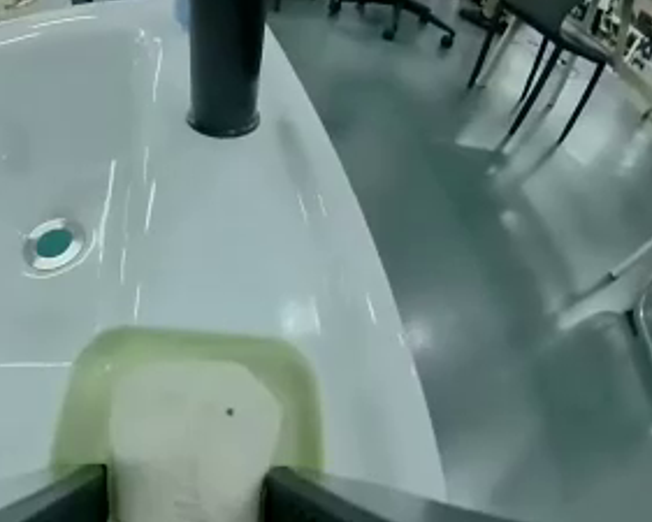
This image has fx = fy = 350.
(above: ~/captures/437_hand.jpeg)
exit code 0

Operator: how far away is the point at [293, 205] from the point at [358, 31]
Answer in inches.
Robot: 80.4 in
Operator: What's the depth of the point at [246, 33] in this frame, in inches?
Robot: 6.5 in
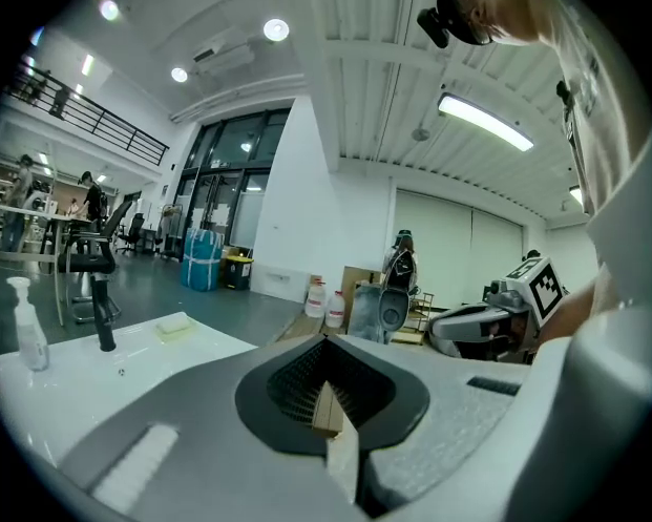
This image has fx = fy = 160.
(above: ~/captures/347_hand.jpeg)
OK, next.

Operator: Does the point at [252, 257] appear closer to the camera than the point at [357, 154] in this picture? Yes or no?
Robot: no
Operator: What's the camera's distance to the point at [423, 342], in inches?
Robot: 85.1 in
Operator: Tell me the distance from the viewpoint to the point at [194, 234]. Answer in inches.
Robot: 77.6 in
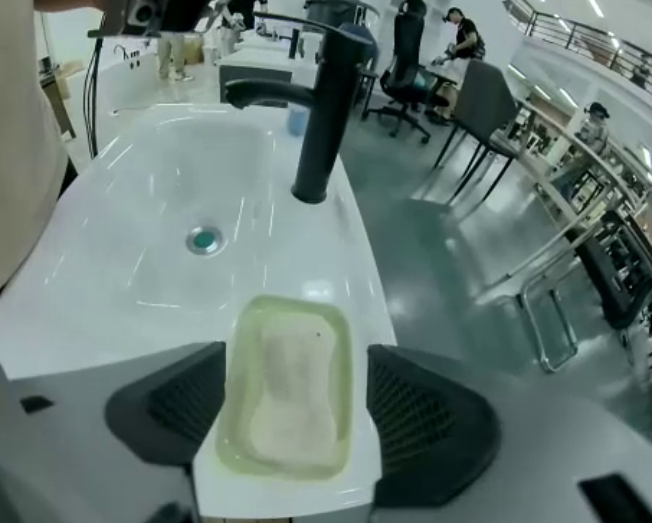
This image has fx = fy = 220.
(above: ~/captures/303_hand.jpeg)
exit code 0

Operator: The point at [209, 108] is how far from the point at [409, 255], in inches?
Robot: 38.1 in
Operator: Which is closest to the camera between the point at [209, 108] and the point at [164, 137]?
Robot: the point at [164, 137]
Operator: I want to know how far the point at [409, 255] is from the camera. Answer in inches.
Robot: 39.9 in
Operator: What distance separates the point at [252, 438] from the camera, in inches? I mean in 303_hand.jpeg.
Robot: 4.5 in
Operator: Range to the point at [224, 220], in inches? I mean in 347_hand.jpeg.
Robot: 135.5 in
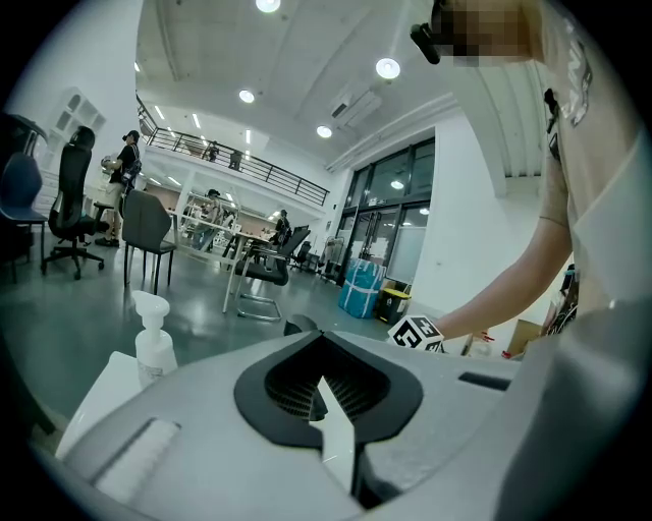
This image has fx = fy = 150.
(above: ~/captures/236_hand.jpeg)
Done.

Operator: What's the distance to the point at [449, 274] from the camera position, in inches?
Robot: 80.6 in
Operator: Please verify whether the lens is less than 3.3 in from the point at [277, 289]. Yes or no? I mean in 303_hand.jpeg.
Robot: no
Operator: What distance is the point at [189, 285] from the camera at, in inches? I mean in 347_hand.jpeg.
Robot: 79.2 in
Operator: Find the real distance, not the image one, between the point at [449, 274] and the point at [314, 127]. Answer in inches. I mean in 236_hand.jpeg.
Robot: 253.8 in
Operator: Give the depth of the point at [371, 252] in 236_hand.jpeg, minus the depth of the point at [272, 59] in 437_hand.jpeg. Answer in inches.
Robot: 154.9 in
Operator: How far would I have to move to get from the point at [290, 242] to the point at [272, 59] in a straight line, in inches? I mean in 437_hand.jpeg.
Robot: 7.7 in
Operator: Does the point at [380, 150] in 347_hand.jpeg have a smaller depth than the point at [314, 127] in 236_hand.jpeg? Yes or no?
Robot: yes
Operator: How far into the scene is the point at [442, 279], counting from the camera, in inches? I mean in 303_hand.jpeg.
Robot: 38.6 in
